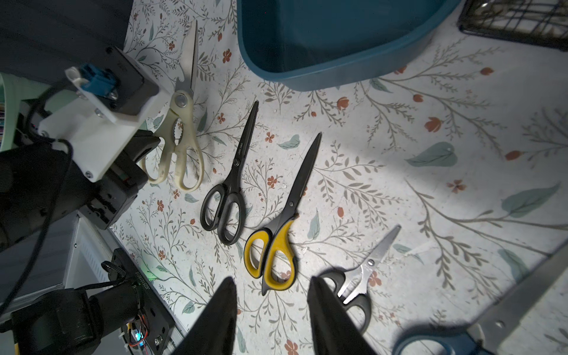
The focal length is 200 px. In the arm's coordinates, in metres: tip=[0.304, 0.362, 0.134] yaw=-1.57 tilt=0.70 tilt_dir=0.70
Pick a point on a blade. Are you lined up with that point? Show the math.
Blade: at (495, 324)
Going straight down, the gripper lands at: (334, 233)
Offset right in the image ~ 0.115 m
Offset up in the image ~ -0.047 m
Image right, in the arm's axes = (cos(yaw), sin(yaw)) = (cos(-1.57), sin(-1.57)) = (0.001, -1.000)
Image up, in the arm's axes = (-sin(yaw), cos(yaw)) = (1.000, 0.001)
Move = offset right * image right + offset up * image up = 0.115 * (0.001, -1.000) + (-0.047) * (1.000, 0.001) = (-0.047, -0.115) m
New position = tip + move = (0.304, 0.362) + (-0.047, -0.115) = (0.257, 0.247) m
Length of the move = sqrt((-0.047)**2 + (-0.115)**2) = 0.124 m
Lined up (within 0.02 m)? 0.124 >= 0.02, so no
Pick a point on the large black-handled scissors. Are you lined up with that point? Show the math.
Large black-handled scissors: at (229, 188)
Going straight down, the gripper lands at: (334, 233)
Offset right in the image ~ -0.132 m
Offset up in the image ~ 0.042 m
Image right, in the arm's axes = (cos(yaw), sin(yaw)) = (cos(-1.57), sin(-1.57)) = (0.001, -1.000)
Image up, in the arm's axes = (-sin(yaw), cos(yaw)) = (1.000, 0.001)
Move = offset right * image right + offset up * image up = -0.132 * (0.001, -1.000) + 0.042 * (1.000, 0.001) = (0.042, 0.132) m
New position = tip + move = (0.304, 0.362) + (0.042, 0.132) = (0.346, 0.494) m
Length of the move = sqrt(0.042**2 + 0.132**2) = 0.139 m
Lined up (within 0.02 m)? 0.139 >= 0.02, so no
